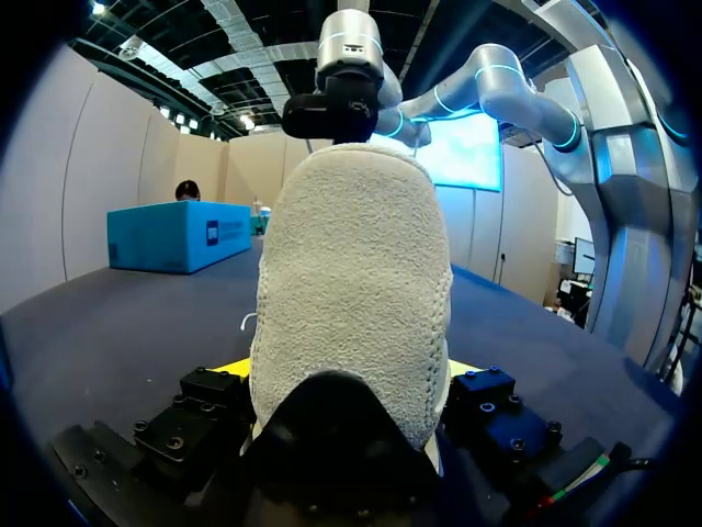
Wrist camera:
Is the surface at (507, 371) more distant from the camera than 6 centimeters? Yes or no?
yes
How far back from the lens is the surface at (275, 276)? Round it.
7 centimeters.
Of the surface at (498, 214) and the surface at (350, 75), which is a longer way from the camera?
The surface at (498, 214) lies farther out.
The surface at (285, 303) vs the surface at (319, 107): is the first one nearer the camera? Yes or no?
yes
